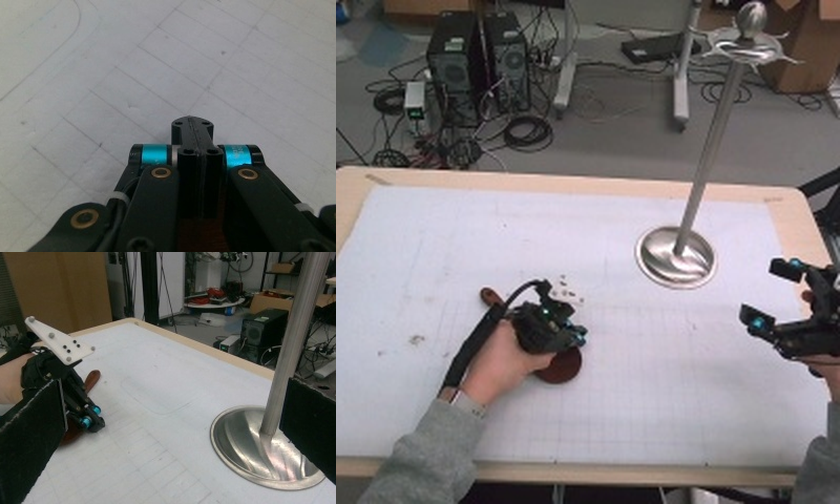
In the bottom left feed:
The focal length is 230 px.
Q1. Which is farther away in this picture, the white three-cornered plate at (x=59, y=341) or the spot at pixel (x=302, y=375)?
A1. The spot at pixel (x=302, y=375)

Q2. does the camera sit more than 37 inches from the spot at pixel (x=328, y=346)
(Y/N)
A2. Y

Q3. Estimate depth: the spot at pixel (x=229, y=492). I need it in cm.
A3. 25.8 centimetres

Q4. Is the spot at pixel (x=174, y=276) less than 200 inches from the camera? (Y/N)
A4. Y

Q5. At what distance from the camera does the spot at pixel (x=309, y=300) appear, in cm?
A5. 22.0 centimetres

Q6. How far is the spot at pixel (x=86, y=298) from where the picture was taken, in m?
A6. 1.932 metres

